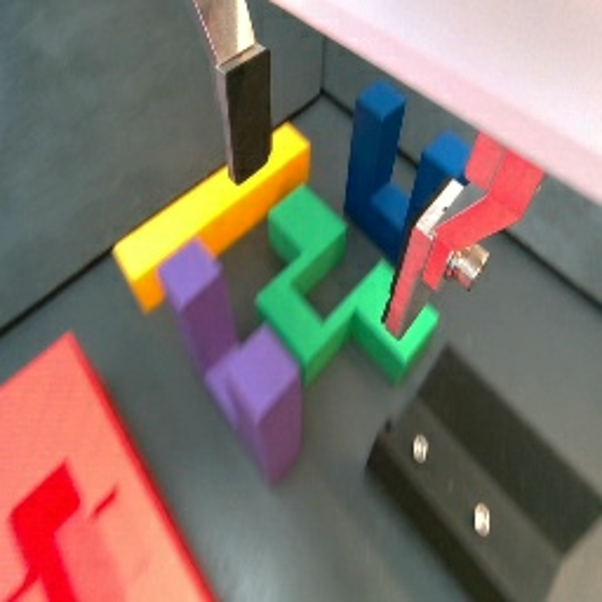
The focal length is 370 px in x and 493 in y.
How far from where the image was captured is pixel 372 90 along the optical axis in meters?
0.31

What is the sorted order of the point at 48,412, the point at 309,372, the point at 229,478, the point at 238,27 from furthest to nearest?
the point at 309,372 → the point at 229,478 → the point at 48,412 → the point at 238,27

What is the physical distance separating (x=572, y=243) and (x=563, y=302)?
0.135ft

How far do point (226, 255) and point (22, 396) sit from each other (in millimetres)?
184

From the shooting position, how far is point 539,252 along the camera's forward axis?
0.35 m

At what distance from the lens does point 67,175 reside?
0.33m

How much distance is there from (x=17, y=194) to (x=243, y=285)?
20.2 cm

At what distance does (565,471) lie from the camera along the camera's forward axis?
0.763 feet

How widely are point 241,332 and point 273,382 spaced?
0.444ft

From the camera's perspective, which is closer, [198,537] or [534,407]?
[198,537]

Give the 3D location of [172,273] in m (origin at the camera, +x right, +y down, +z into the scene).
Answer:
(-0.073, -0.013, 0.223)

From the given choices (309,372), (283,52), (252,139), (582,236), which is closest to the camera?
(252,139)

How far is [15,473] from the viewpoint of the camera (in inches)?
8.49

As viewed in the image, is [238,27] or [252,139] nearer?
[238,27]

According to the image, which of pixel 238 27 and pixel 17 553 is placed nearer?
pixel 238 27

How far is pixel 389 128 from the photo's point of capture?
30.3 cm

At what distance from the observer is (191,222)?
1.077 feet

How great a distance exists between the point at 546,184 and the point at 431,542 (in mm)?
271

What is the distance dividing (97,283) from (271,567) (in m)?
0.25

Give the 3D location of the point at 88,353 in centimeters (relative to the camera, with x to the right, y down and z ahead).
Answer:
(-17.6, 3.2, 31.2)

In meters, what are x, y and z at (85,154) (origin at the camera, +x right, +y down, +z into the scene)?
(-0.193, -0.104, 0.339)

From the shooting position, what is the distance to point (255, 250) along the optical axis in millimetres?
362

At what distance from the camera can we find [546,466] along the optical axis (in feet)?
0.78
